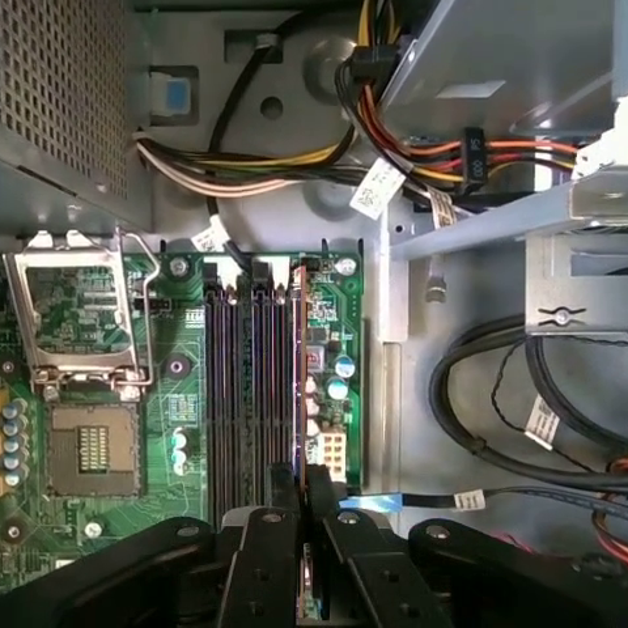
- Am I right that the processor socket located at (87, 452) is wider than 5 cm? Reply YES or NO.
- NO
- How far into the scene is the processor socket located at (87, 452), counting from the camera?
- Around 22.7 cm.
